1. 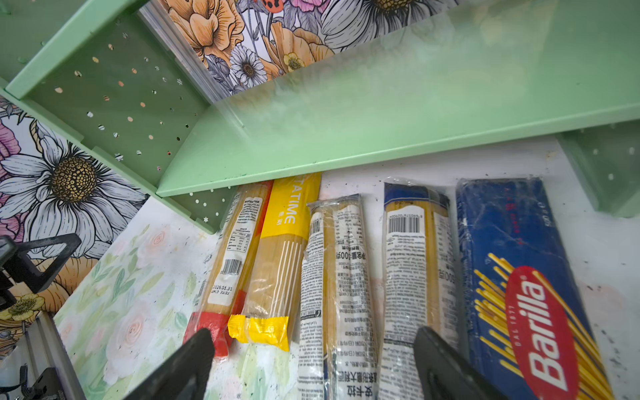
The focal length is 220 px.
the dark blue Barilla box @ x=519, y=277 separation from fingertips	18 centimeters.
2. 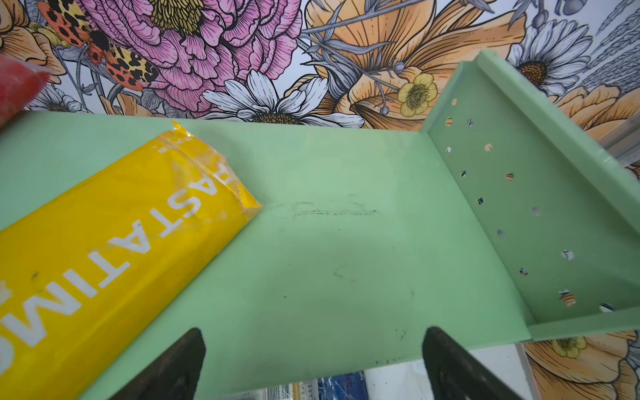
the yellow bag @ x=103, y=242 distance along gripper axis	3 centimeters.
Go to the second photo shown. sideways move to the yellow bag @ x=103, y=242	Left 10 centimeters.
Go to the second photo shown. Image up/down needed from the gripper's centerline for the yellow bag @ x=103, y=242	Up.
